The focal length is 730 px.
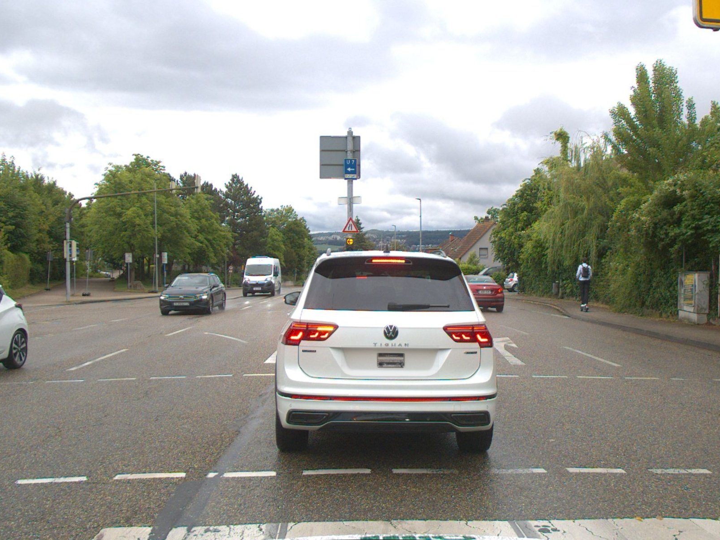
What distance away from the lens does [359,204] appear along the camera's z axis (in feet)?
116

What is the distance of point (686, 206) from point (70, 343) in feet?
52.4

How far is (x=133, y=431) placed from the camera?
23.3 feet

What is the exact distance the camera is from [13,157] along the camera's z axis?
2177 inches

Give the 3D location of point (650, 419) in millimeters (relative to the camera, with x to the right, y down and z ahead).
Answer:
(3066, 1500, 7598)

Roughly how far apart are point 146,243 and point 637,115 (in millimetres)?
44835

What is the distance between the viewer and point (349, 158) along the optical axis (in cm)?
3540

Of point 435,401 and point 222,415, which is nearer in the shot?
point 435,401

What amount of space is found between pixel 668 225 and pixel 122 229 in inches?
1892

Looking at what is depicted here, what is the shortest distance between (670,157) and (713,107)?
1.86m

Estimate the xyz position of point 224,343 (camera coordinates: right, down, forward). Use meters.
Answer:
(-2.85, 1.48, 15.44)

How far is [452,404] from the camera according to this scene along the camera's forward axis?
17.5 ft

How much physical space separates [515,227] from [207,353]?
3675 cm

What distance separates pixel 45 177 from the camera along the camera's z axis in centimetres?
6936

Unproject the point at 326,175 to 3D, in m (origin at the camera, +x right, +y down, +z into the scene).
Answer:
(-1.63, -4.42, 35.74)

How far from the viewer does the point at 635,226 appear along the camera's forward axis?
21.3m

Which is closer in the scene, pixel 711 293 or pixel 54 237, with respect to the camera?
pixel 711 293

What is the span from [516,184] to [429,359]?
4526 cm

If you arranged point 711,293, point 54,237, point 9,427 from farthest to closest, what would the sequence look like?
point 54,237 → point 711,293 → point 9,427

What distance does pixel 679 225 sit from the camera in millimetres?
19954

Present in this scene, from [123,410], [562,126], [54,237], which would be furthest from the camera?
[54,237]

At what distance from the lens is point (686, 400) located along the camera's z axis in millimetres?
8828

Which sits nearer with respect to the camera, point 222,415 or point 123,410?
point 222,415
